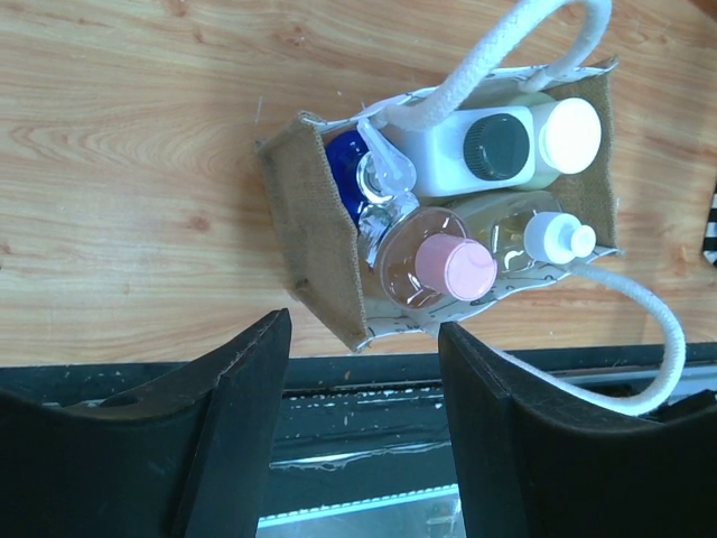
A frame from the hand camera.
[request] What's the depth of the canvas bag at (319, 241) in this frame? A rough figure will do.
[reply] 29cm
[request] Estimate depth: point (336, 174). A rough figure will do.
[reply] 24cm
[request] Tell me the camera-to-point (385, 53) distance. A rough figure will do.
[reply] 38cm
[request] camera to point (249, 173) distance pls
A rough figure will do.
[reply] 36cm
